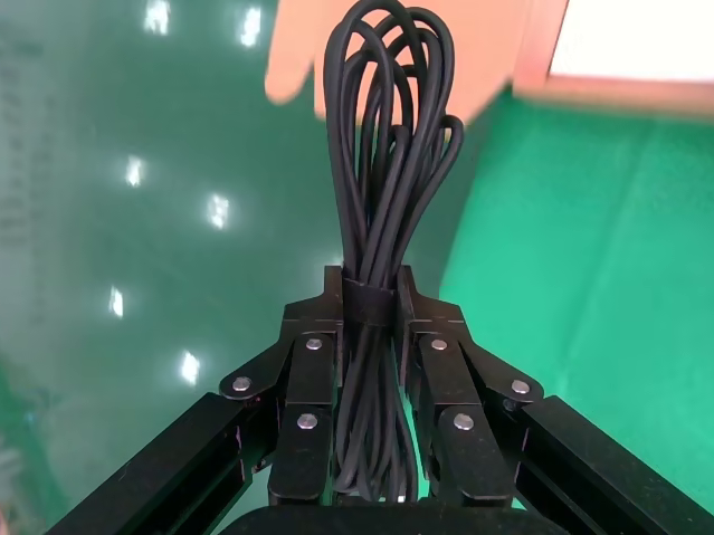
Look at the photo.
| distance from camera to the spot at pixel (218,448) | 4 inches. |
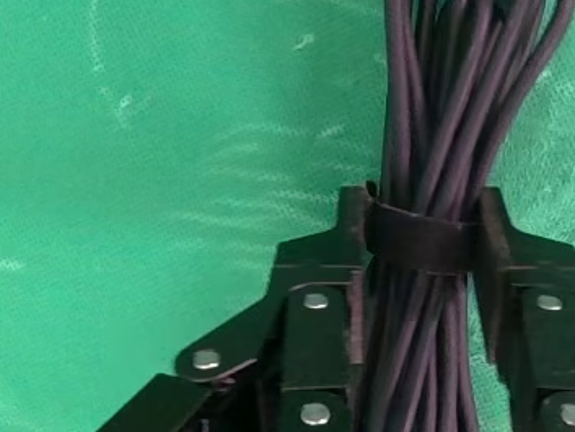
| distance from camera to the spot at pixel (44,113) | 7 inches. |
